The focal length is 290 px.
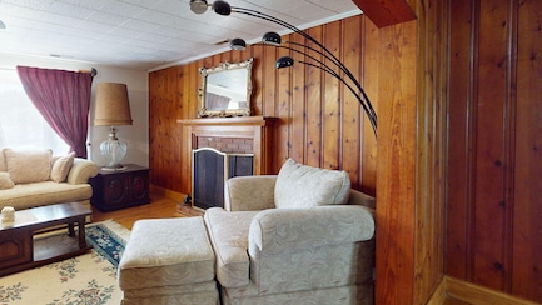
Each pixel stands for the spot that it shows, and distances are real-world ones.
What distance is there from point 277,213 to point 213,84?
8.14 feet

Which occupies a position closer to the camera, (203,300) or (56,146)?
(203,300)

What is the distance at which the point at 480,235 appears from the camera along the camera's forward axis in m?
2.24

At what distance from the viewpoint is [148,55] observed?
3694mm

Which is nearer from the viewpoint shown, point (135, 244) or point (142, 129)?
point (135, 244)

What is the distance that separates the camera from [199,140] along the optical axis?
389cm

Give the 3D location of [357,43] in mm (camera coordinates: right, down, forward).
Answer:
(696, -937, 2563)

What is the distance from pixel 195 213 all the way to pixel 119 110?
1.84m

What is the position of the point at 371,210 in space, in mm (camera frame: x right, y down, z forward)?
(579, 346, 1941)

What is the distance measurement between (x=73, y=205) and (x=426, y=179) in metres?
3.06

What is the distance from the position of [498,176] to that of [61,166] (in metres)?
4.18

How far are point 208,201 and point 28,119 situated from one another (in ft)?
9.19

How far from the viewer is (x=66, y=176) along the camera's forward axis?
10.9 ft

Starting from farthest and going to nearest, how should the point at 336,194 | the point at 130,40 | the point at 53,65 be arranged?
the point at 53,65, the point at 130,40, the point at 336,194

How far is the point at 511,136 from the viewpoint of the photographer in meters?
2.09

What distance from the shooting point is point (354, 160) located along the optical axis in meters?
2.63

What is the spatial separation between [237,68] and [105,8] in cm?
160

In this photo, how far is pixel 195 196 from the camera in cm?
387

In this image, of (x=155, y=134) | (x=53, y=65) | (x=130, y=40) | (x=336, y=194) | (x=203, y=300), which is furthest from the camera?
(x=155, y=134)

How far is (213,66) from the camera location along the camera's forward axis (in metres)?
3.65

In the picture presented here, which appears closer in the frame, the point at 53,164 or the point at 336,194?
the point at 336,194

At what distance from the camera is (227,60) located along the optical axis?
11.6 ft

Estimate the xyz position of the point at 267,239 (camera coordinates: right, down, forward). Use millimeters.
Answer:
(-41, 458, 1603)
